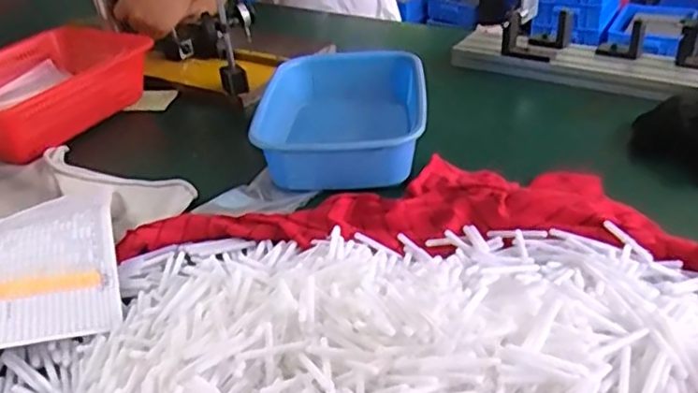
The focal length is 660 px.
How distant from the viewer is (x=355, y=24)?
4.825 ft

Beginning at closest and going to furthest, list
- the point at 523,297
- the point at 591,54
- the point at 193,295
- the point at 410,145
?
the point at 523,297 < the point at 193,295 < the point at 410,145 < the point at 591,54

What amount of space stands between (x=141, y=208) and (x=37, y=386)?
0.859 feet

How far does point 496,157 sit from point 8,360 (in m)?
0.79

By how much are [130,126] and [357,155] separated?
0.44 meters

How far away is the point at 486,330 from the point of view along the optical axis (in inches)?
19.23

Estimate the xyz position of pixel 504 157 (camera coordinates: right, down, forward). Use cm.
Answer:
(25.8, -6.4, 109.6)

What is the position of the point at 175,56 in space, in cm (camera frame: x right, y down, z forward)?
(-30.4, -24.5, 116.1)

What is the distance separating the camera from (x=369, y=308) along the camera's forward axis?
520 millimetres

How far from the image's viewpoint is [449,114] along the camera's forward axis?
3.520 feet

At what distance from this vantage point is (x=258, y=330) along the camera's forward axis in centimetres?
51.7

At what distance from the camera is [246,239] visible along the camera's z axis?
68.7cm

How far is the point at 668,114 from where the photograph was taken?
79.8 cm

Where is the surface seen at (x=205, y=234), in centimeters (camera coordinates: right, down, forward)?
(-15.1, 4.0, 69.4)

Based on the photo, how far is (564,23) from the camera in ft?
3.29

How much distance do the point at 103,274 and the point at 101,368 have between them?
0.391 feet

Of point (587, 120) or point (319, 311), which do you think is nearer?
point (319, 311)

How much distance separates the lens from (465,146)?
1.09 m

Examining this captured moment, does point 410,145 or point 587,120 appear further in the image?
point 587,120

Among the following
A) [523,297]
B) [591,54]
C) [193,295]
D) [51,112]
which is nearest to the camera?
[523,297]

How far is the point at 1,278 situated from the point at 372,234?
1.176 ft

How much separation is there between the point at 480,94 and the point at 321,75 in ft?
0.89

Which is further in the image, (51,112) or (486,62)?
(486,62)
